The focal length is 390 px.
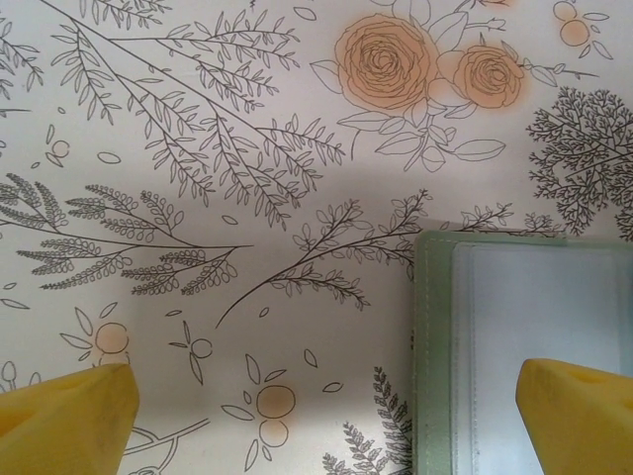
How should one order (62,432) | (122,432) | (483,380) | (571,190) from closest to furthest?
1. (62,432)
2. (122,432)
3. (483,380)
4. (571,190)

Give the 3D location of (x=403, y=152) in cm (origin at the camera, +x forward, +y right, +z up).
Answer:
(14.3, 3.1, 3.2)

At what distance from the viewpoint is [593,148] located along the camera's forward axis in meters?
0.15

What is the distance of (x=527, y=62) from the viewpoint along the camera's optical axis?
152mm

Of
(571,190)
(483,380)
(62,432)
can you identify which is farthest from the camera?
(571,190)

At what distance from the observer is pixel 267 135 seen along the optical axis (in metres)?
0.14

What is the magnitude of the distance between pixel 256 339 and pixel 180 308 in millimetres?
28

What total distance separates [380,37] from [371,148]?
0.149 feet

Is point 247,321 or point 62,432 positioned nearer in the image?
point 62,432

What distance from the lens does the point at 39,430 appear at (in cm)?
6.9

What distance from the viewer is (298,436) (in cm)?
12.7

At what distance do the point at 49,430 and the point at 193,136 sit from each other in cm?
9.8

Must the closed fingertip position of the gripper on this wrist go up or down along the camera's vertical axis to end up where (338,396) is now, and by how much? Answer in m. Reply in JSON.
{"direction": "down", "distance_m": 0.019}

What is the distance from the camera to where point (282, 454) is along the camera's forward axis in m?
0.13

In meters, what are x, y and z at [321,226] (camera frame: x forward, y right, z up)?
(0.137, 0.001, 0.004)

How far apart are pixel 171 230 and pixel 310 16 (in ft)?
0.31

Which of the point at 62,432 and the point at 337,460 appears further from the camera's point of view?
the point at 337,460

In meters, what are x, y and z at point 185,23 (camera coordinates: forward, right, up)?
(0.142, -0.050, 0.080)

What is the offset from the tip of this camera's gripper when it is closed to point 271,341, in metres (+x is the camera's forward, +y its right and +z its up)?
(0.037, -0.018, -0.001)

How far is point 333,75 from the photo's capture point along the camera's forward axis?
144 millimetres

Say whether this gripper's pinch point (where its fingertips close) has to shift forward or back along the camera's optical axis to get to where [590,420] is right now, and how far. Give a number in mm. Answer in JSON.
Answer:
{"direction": "back", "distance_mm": 21}

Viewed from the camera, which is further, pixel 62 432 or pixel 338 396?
pixel 338 396

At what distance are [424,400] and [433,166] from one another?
8.2 centimetres

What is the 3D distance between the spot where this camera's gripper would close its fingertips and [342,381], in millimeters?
40

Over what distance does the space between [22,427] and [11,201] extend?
0.09 meters

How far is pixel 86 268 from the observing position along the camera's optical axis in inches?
5.06

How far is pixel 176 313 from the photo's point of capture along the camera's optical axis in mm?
129
